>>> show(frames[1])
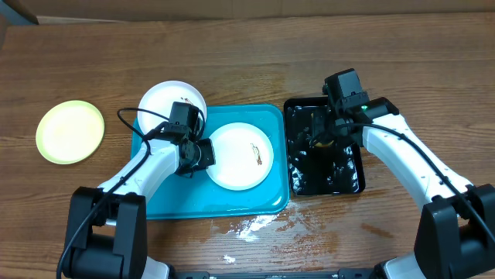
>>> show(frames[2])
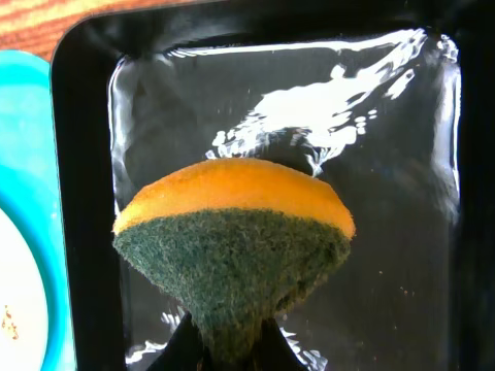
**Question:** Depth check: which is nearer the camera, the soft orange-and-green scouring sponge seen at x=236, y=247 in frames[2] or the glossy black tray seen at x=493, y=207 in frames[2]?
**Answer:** The soft orange-and-green scouring sponge.

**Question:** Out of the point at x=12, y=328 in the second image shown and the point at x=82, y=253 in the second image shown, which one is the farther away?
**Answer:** The point at x=12, y=328 in the second image shown.

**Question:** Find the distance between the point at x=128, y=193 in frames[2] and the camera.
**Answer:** ~18.0 centimeters.

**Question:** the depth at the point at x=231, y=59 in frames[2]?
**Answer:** ~16.6 centimeters.

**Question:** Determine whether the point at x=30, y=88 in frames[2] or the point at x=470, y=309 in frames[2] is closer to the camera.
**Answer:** The point at x=470, y=309 in frames[2].

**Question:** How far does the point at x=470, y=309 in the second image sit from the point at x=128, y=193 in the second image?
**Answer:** ~17.7 centimeters.

